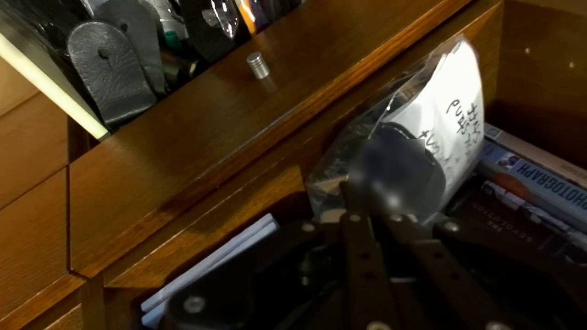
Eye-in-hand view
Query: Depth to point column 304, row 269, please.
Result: 4.8 inches
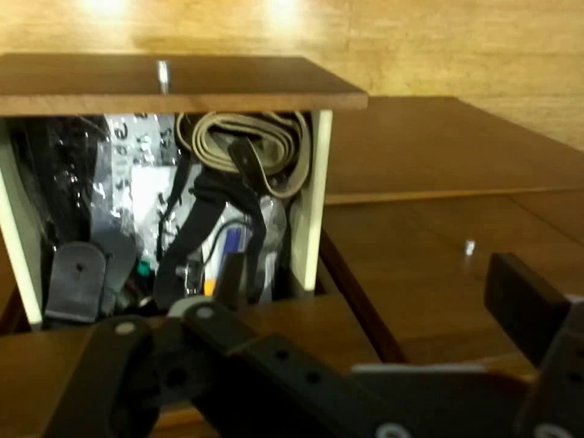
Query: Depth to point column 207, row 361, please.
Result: 4.2 inches
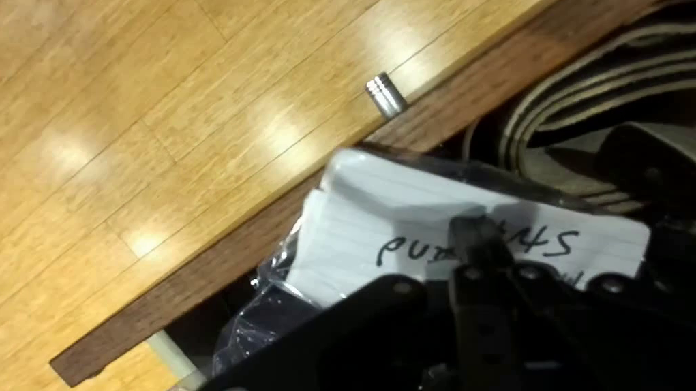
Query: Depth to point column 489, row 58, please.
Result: 6.0 inches
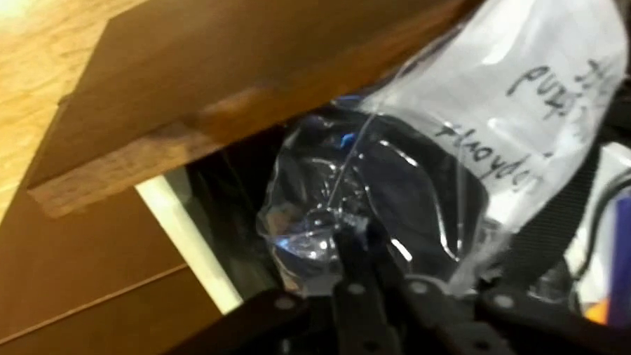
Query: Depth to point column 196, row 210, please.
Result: 8.5 inches
